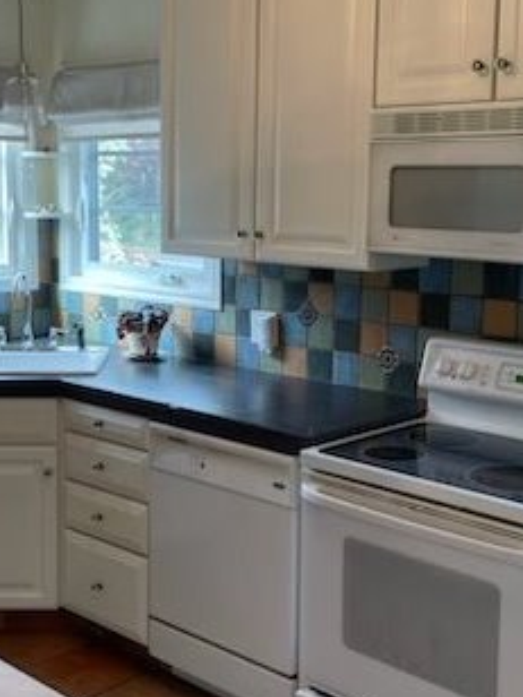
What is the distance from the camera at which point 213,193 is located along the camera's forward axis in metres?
3.27

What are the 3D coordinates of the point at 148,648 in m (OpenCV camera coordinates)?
(-0.34, 0.91, 3.27)

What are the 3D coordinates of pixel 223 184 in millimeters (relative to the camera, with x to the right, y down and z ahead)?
(-117, -498, 3237)

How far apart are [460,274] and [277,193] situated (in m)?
0.57

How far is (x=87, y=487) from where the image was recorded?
3.39 m

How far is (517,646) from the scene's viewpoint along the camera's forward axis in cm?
233

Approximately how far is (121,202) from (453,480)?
210 centimetres

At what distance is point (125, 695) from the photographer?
3220 mm

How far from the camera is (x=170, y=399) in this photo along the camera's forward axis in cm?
313

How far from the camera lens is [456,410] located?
296cm

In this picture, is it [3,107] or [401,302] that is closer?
[401,302]

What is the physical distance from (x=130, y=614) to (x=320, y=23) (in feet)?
6.01

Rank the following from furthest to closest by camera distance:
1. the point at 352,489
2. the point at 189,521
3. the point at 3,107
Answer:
the point at 3,107
the point at 189,521
the point at 352,489

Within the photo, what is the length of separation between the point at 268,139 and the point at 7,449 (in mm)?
1298

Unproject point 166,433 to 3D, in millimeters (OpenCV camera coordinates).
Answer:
(-275, 244, 3099)

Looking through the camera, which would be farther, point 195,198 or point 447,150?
point 195,198

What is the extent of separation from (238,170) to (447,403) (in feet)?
3.00

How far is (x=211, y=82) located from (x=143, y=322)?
3.12 feet

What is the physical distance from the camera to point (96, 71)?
13.1ft

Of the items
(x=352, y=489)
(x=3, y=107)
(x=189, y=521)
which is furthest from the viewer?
(x=3, y=107)

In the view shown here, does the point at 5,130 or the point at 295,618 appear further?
the point at 5,130

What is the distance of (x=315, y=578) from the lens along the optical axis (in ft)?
8.95

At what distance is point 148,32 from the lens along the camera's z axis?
3877 mm
